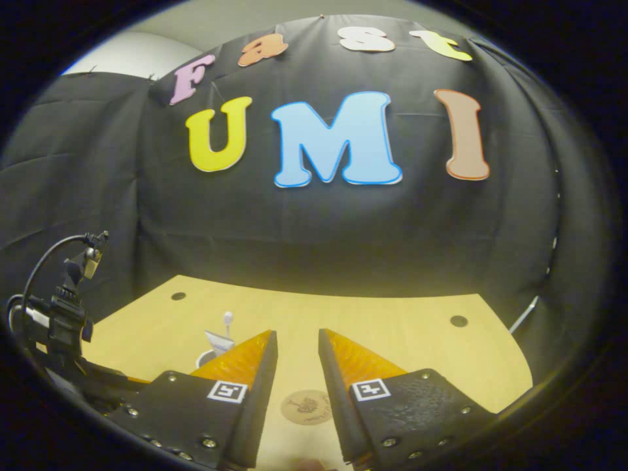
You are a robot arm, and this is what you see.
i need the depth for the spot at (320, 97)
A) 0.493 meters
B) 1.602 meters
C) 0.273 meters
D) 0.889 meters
A
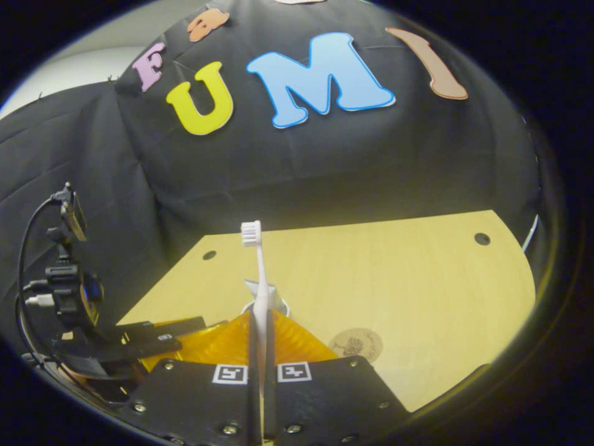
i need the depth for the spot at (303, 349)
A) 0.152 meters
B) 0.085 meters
B
